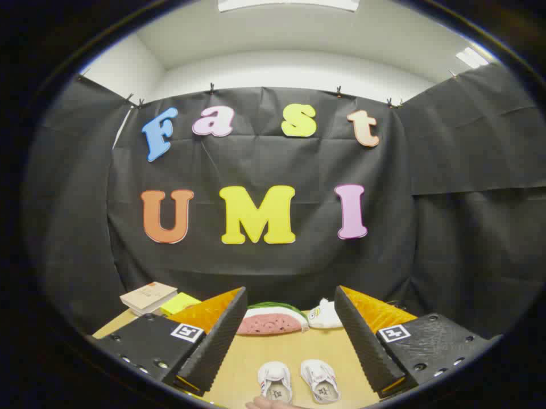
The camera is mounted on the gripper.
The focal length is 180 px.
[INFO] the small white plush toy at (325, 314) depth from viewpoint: 0.535 m
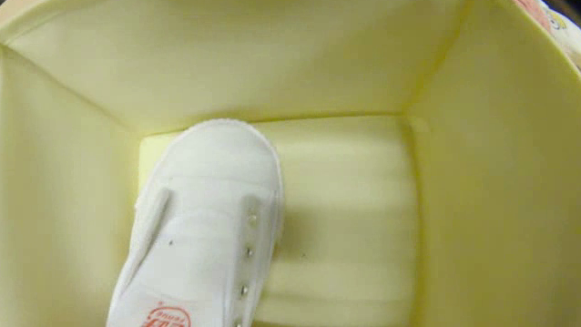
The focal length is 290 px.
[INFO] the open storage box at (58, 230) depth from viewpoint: 0.103 m
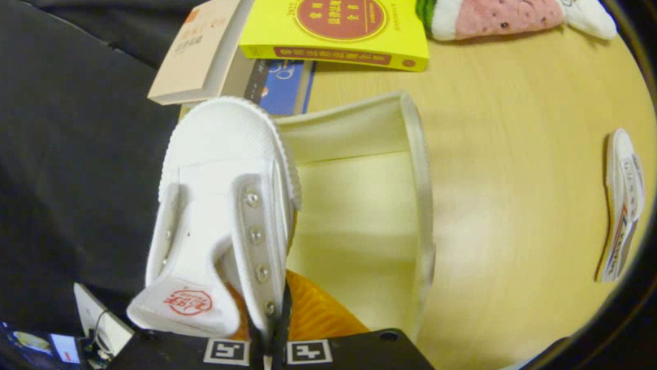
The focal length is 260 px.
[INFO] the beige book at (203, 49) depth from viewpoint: 0.337 m
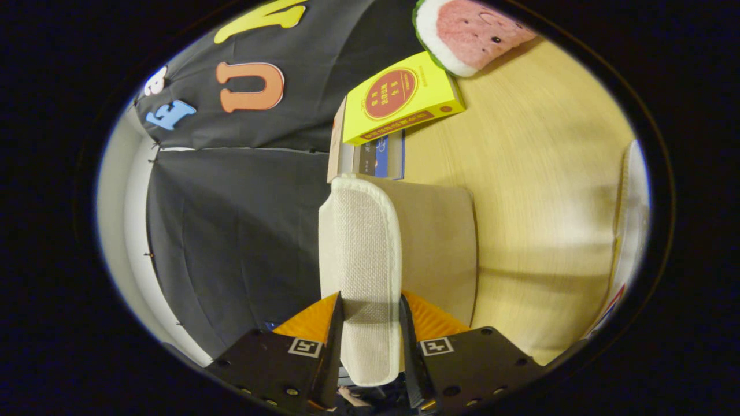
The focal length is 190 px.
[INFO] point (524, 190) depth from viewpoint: 0.152 m
